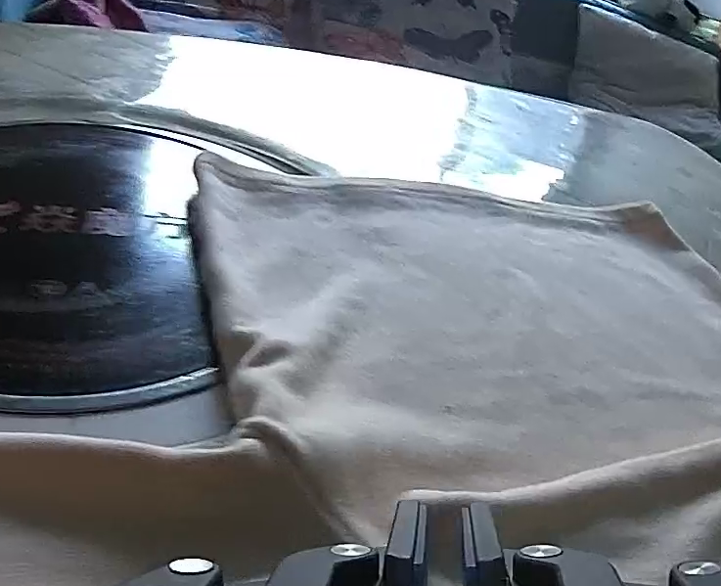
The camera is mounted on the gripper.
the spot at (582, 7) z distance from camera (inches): 84.1
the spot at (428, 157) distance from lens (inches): 18.3
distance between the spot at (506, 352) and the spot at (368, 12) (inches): 69.6
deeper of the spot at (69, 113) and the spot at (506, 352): spot at (69, 113)
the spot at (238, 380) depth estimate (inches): 8.7
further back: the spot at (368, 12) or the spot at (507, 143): spot at (368, 12)
